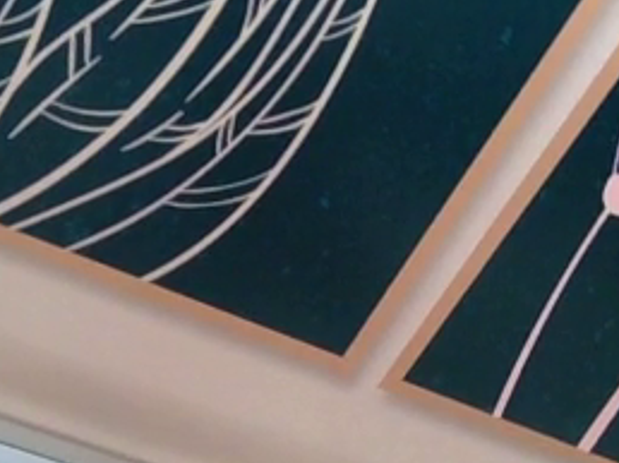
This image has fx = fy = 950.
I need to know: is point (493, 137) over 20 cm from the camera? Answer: yes
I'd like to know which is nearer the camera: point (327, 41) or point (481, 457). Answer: point (327, 41)
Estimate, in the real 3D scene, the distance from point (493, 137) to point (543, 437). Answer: about 22.4 cm
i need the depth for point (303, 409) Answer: about 59.8 cm
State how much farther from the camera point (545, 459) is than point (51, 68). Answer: about 16.5 cm
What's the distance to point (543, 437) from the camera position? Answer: about 63.1 cm
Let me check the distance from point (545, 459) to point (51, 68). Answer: about 40.8 cm
